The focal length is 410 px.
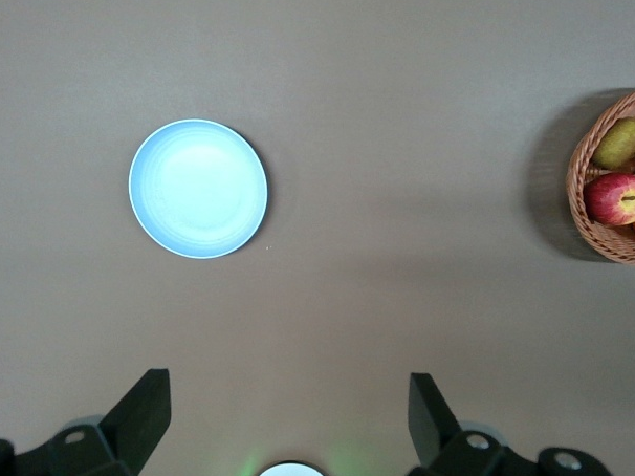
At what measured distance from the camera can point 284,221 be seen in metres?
0.61

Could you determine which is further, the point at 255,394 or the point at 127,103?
the point at 255,394

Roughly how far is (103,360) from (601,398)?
0.84 meters

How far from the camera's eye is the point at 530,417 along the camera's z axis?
684 millimetres

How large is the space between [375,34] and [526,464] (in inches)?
22.16

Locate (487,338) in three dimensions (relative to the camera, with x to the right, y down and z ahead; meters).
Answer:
(0.274, 0.161, 0.651)

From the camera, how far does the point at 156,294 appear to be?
25.10 inches

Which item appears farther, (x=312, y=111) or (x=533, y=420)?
(x=533, y=420)

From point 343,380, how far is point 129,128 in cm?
51.0

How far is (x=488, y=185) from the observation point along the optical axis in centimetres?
59.9

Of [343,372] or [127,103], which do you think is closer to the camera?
[127,103]

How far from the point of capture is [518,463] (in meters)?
0.10

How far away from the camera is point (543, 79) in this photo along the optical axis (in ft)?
1.86

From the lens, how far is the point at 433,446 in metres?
0.12

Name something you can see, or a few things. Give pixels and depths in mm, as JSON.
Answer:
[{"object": "blue plate", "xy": [199, 190], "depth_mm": 597}, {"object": "apple", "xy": [616, 199], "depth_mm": 530}]

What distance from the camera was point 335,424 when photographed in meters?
0.69

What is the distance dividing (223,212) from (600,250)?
535mm

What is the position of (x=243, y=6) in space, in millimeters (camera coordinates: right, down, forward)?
(-100, -312, 547)
